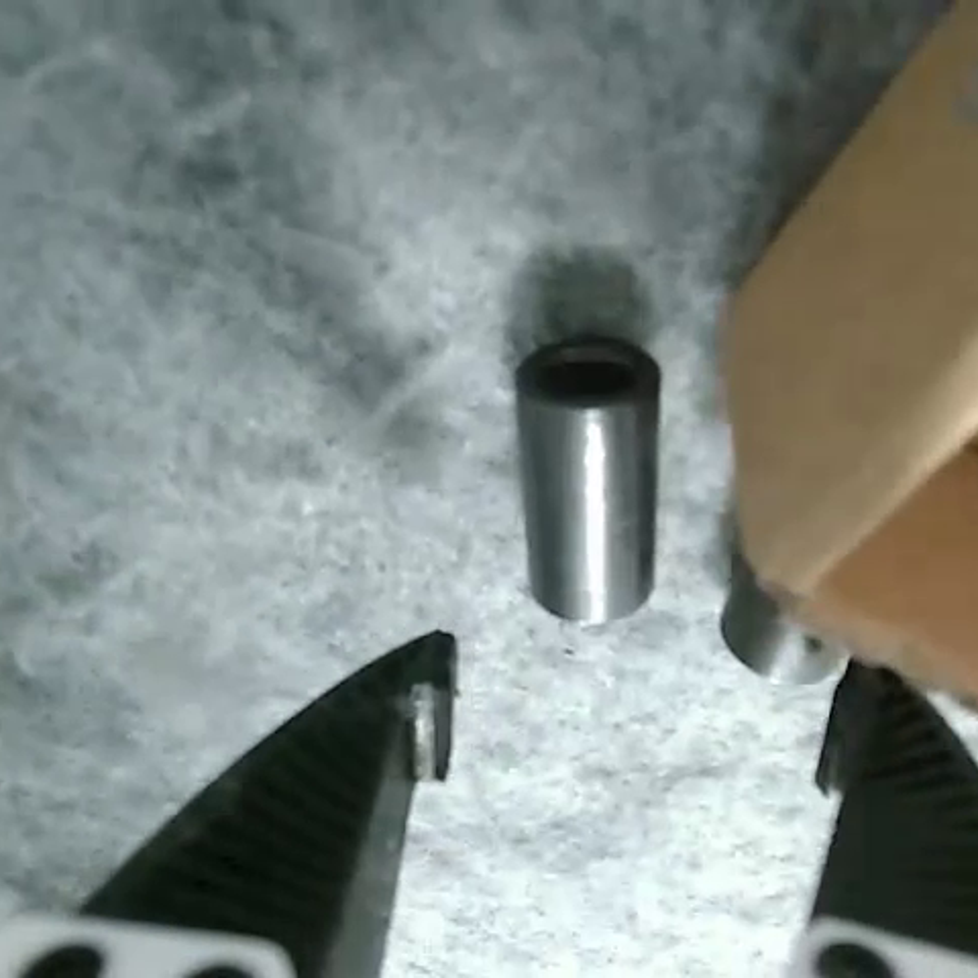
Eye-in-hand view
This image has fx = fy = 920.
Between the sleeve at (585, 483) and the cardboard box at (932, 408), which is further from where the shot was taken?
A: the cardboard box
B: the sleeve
B
